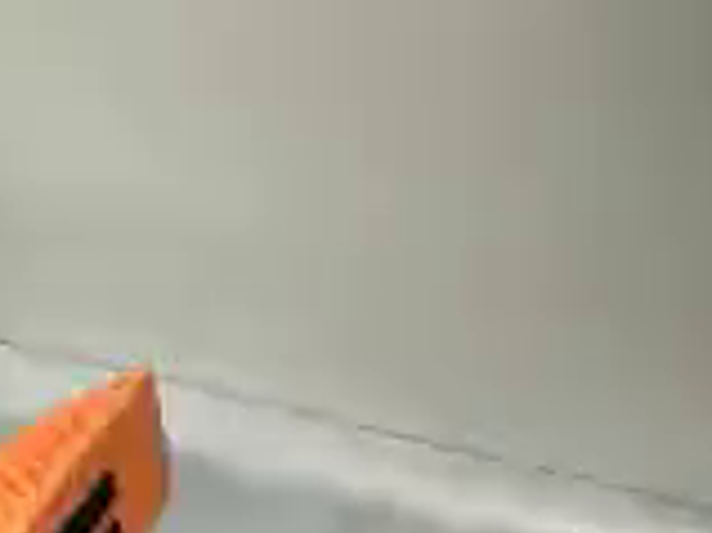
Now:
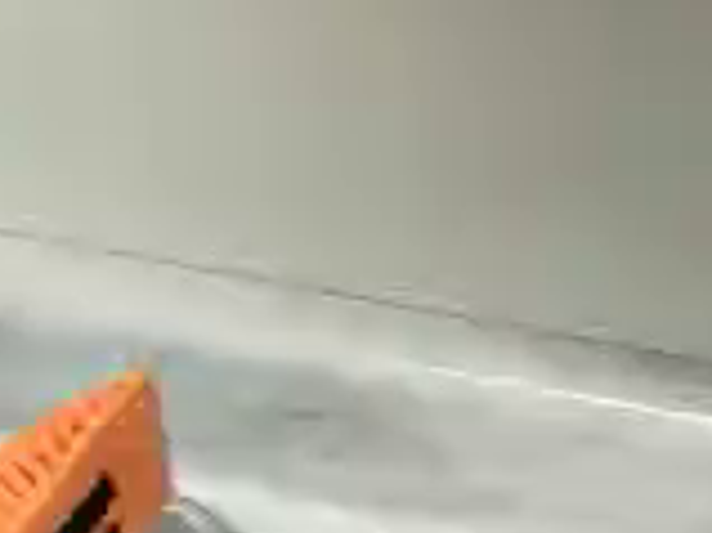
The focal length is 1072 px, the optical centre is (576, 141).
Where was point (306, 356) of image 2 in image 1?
[489, 519]
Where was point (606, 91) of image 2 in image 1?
out of view
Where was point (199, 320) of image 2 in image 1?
[394, 482]
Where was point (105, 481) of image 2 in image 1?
on the gripper
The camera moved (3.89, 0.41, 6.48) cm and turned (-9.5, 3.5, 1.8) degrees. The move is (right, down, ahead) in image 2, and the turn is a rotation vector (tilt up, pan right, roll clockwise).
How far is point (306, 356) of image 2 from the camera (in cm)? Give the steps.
Same point in image 1: (489, 519)
Lens distortion: small
With the camera's turn undone = (489, 519) rotated by (9.5, -3.5, -1.8) degrees = (437, 334)
Shift in x = 437 − 306 = 131 px
Pixels from centre = 437 − 576 = -139 px
Depth = (focal length × move right − pixels from centre × move ahead) ÷ shift = (1072 × 3.89 − (-139) × 6.48) ÷ 131 = (4170.08 − (-900.72)) ÷ 131 = 5070.8 ÷ 131 = 38.7 cm
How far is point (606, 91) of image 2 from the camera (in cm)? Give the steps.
Same point in image 1: out of view, so can't triangulate
Depth ≈ 31.8 cm
